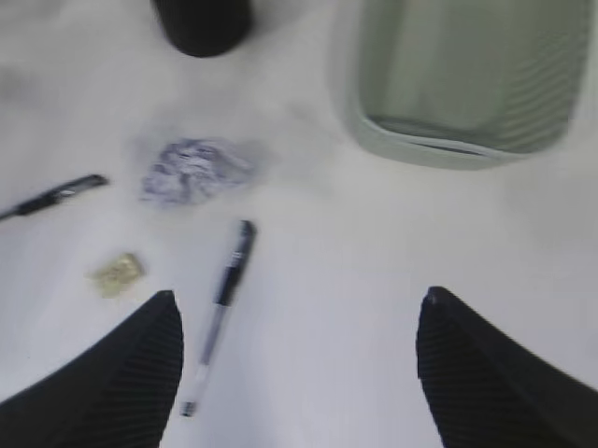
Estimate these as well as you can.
Query: Can you tell if the spot at [30, 204] is more than 7 inches away from the camera? True or false?
Result: true
Query: The spot at [66, 129] — depth? I need it in inches.
Result: 15.1 inches
Query: How far is the spot at [34, 109] from me, looking through this camera? I need it in inches.
Result: 15.3 inches
